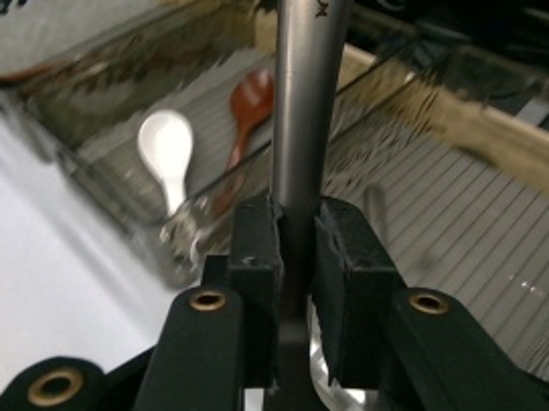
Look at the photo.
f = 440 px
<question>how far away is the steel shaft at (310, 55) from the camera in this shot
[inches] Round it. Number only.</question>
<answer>3</answer>
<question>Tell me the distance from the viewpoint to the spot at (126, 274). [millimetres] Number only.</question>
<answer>292</answer>
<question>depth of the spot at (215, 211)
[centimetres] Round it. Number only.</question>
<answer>26</answer>
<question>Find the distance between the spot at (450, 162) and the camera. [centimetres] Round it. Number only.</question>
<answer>36</answer>
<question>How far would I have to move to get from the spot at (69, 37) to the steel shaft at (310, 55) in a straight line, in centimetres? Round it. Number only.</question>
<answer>48</answer>
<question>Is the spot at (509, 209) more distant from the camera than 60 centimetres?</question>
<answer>No.</answer>
